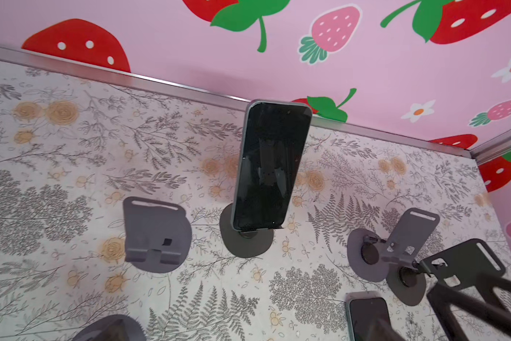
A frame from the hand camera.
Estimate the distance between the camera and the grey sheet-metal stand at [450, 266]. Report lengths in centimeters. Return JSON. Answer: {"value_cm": 35.9}
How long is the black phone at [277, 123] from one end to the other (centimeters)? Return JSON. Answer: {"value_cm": 14.5}
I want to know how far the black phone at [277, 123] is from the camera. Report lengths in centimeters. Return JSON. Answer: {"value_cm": 24.5}
